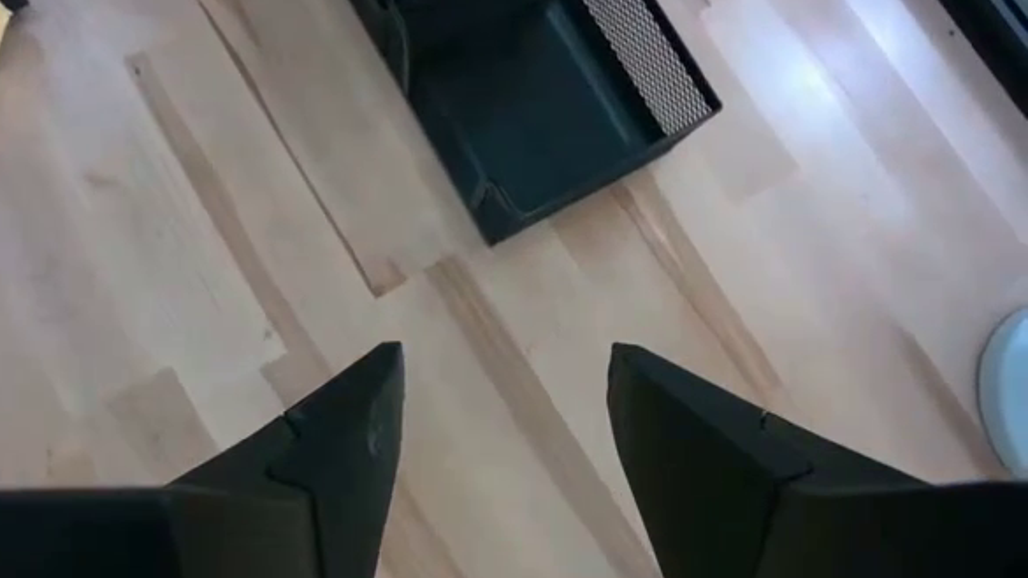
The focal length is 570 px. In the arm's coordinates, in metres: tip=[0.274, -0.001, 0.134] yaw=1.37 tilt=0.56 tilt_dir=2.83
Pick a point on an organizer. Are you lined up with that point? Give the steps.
Organizer: at (538, 57)
Going straight down, the gripper lands at: (464, 382)
Error right in the image ≈ 0.037 m
Error up in the image ≈ 0.158 m
Image right, in the arm's axes = (cos(yaw), sin(yaw)) = (cos(1.37), sin(1.37)) = (0.199, 0.980)
Image up, in the arm's axes = (-sin(yaw), cos(yaw)) = (-0.980, 0.199)
Move = error right × image right + error up × image up = 0.037 × (0.199, 0.980) + 0.158 × (-0.980, 0.199) = (-0.147, 0.068) m
Target = tip + move = (0.274, -0.001) + (-0.147, 0.068) = (0.127, 0.067) m
Length of the move = √((-0.147)² + 0.068²) = 0.162 m
Lined up (within 0.02 m)? 0.162 ≥ 0.02, so no
